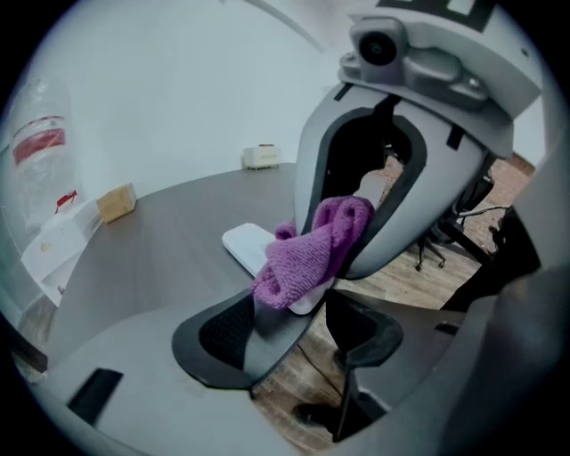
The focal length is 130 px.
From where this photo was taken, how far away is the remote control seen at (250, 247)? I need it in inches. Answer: 5.4 in.
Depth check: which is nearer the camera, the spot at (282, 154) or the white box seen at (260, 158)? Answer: The white box seen at (260, 158).
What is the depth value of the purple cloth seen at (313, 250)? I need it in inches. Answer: 2.8 in.
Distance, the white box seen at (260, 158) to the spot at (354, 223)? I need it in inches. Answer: 30.1 in.
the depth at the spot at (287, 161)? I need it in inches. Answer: 42.5 in.
